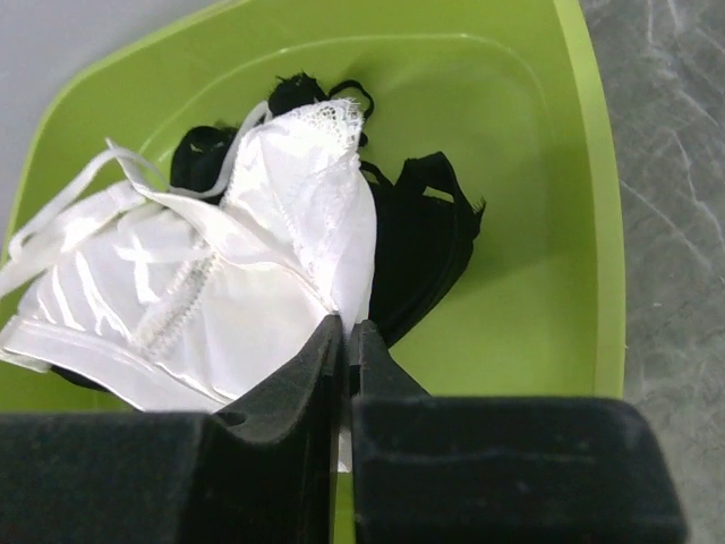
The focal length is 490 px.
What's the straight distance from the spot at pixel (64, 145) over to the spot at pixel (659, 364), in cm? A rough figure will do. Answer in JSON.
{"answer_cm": 39}
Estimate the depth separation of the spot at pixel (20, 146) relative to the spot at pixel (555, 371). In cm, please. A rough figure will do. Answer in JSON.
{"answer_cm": 16}
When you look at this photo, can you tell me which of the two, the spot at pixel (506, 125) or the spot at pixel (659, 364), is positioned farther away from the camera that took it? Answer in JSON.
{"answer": "spot at pixel (506, 125)"}
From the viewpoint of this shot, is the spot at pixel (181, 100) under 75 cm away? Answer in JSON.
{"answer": true}
